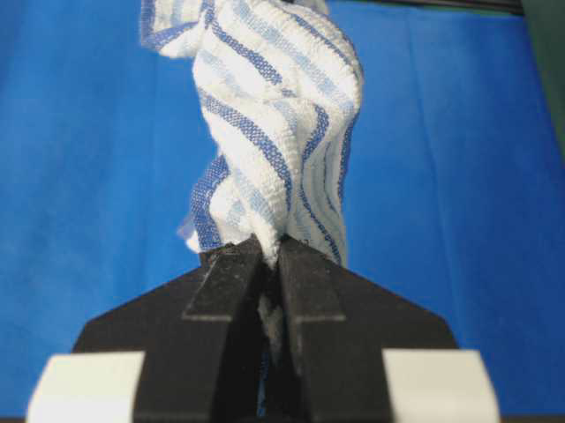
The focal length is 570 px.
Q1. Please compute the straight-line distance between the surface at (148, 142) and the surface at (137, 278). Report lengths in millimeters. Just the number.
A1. 124

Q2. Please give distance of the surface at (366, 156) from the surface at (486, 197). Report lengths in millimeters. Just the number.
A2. 113

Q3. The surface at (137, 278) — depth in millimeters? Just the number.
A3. 453

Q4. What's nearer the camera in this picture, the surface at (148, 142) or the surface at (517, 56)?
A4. surface at (148, 142)

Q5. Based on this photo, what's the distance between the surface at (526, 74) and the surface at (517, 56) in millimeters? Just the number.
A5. 23

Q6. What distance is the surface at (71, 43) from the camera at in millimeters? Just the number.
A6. 525

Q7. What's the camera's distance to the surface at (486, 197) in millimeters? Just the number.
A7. 511

